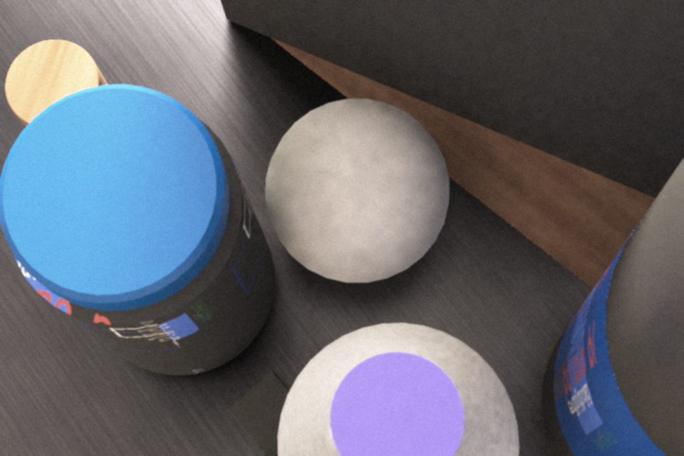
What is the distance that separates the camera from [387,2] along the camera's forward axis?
43.1cm

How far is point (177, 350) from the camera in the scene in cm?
42.7

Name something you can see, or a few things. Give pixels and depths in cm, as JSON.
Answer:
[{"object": "ball", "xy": [357, 190], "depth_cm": 42.9}]

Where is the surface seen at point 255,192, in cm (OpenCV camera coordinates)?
(-3.4, -1.4, 50.0)

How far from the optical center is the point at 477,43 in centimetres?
42.9

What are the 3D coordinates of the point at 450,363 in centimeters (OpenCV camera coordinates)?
(2.8, 3.5, 32.9)

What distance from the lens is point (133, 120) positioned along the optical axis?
37.1 centimetres

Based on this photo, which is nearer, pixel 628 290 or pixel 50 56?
pixel 628 290

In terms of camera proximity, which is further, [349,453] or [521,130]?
[521,130]

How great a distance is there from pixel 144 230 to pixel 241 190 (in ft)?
0.127

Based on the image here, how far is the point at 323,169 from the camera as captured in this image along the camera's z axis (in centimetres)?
43.2

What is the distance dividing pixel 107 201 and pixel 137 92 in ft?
0.110

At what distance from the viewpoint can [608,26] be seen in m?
0.376

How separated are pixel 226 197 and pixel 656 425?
0.461 ft

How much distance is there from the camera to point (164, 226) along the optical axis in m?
0.362

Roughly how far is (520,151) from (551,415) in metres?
0.109

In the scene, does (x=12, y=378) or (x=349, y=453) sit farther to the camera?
(x=12, y=378)

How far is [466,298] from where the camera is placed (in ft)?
1.591
